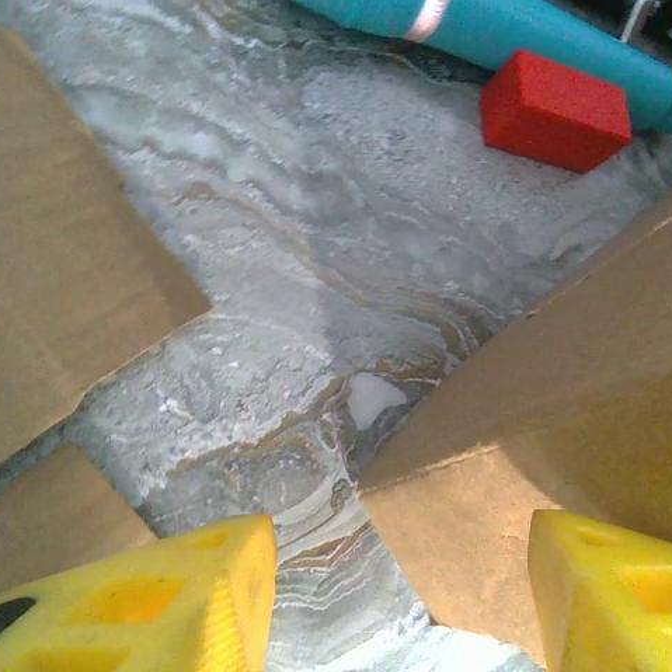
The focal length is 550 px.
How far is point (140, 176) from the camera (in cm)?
17.7
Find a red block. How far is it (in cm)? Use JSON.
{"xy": [553, 110], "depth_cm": 22.6}
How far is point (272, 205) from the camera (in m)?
0.19
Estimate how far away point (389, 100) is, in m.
0.23
